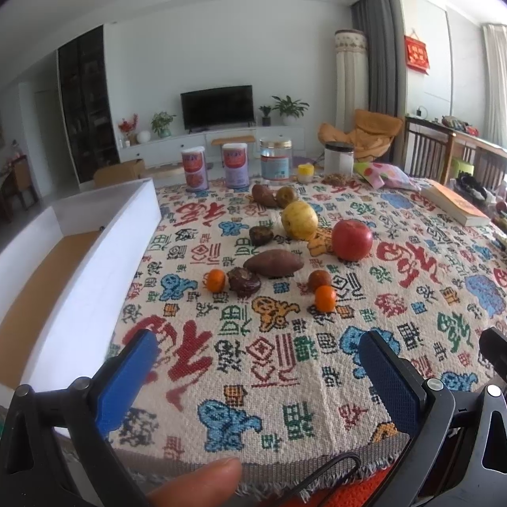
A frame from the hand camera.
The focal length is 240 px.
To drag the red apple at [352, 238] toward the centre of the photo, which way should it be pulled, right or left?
left
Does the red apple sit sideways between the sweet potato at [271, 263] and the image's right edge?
yes
